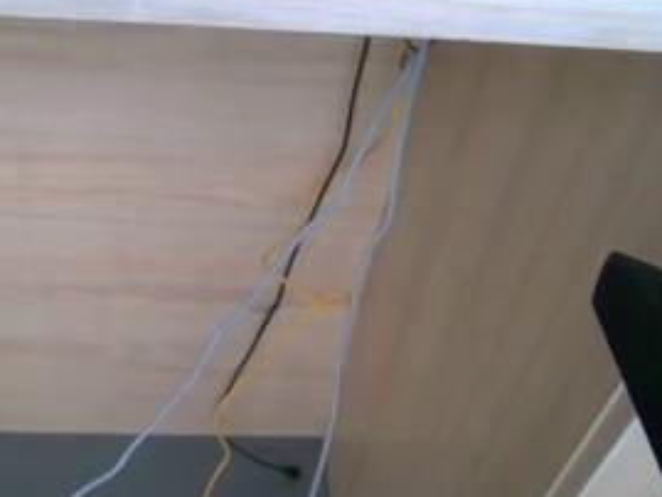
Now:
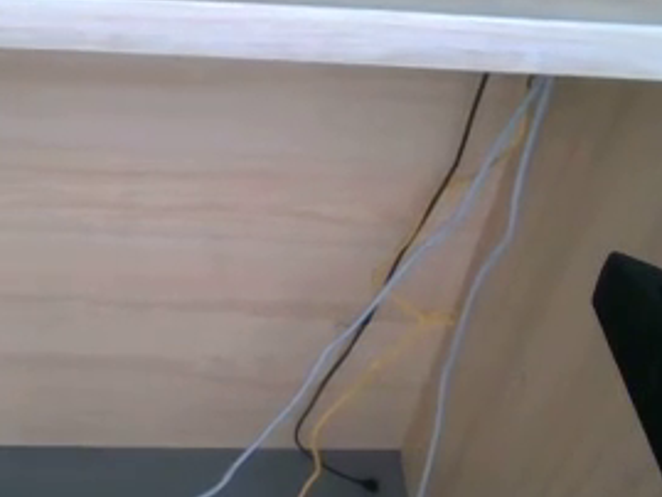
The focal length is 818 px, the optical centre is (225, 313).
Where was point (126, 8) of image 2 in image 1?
out of view
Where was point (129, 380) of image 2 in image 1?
[43, 363]
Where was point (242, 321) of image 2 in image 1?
[149, 304]
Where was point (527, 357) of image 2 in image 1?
[408, 340]
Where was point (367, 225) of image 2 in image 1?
[262, 208]
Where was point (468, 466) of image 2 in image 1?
[367, 451]
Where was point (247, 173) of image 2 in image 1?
[136, 154]
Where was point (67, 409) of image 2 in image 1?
out of view
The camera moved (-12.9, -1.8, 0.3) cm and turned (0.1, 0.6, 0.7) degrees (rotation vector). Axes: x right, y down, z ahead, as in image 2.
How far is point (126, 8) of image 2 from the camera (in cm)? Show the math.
Match in image 1: out of view, so can't triangulate
Depth by eye ≈ 25.3 cm
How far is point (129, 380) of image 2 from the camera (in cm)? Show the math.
Match in image 1: (43, 363)
Lens distortion: small
Without the rotation = (43, 363) rotated by (-0.1, -0.6, -0.7) degrees = (35, 367)
Parallax in x = 35 - 129 = -94 px
Pixels from centre = 35 - 225 = -190 px
Depth = (focal length * move right - pixels from centre * move ahead) / parallax = (818 * (-12.9) - (-190) * 0.3) / (-94) = (-10552.2 - (-57)) / (-94) = -10495.2 / (-94) = 111.7 cm
